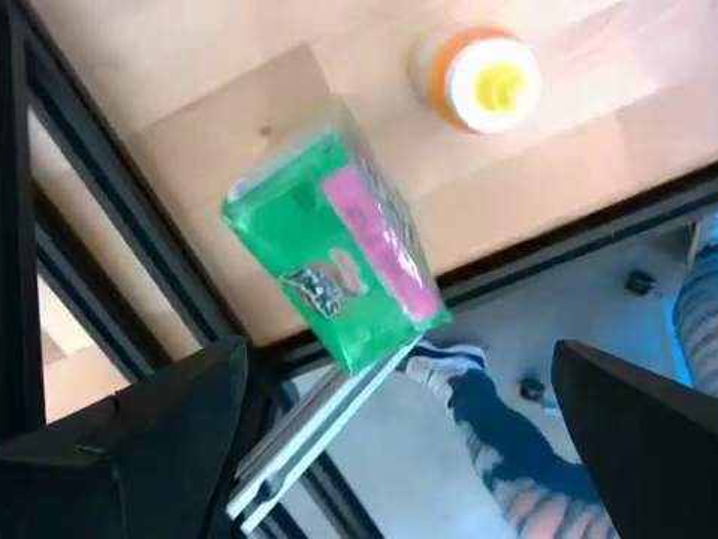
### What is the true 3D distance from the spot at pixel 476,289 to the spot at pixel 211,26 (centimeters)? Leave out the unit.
19.6

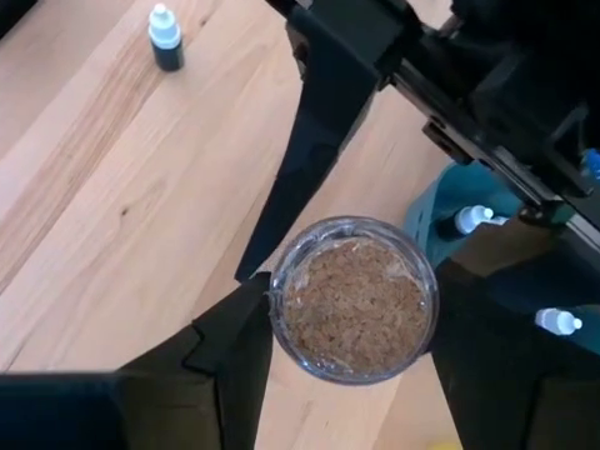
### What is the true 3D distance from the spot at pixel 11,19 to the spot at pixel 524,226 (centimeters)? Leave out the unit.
32.0

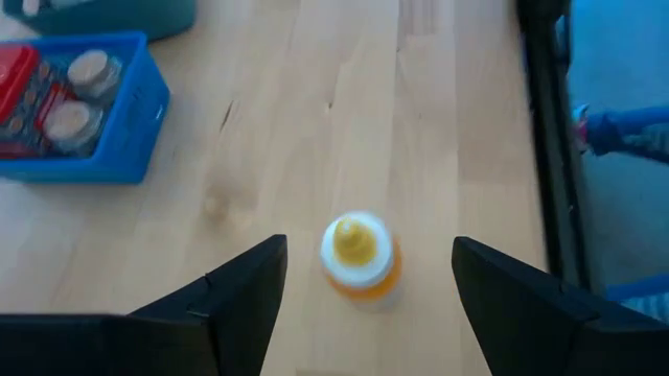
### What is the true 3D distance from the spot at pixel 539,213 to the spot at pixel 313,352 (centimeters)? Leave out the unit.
16.7

